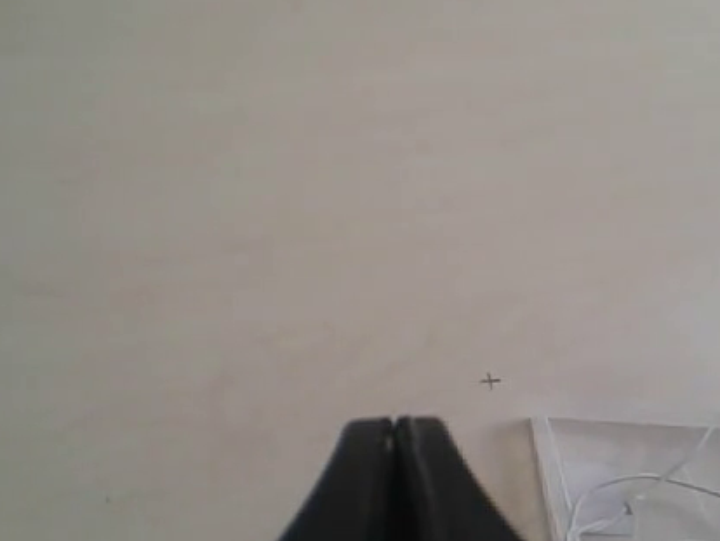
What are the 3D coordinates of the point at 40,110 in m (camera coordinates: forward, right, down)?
(0.462, -0.169, -0.085)

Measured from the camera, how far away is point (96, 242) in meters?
0.410

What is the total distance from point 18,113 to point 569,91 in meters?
0.343

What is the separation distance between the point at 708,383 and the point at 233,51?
33.3 cm

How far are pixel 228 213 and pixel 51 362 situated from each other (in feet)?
0.388

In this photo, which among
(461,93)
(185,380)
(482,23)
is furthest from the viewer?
(482,23)

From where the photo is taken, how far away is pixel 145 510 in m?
0.330

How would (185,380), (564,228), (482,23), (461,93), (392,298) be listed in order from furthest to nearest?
(482,23)
(461,93)
(564,228)
(392,298)
(185,380)

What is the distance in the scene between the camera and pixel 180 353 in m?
0.378

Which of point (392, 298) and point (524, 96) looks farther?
point (524, 96)

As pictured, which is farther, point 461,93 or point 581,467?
point 461,93

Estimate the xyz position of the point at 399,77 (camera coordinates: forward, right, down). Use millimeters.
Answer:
(545, 25, -124)

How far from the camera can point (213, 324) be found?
0.392 meters

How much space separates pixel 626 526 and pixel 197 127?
299 millimetres

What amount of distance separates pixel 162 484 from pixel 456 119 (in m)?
0.293

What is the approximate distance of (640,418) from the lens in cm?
40.1

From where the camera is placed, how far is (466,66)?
56.7cm

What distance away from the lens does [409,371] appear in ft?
1.296

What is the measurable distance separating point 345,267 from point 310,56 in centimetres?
17.6

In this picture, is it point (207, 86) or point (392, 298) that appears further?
point (207, 86)

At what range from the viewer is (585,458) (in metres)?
0.379

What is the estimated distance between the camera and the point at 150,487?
33.6 centimetres

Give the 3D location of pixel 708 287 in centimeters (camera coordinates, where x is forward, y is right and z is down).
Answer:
(46.9, 19.2, 1.0)
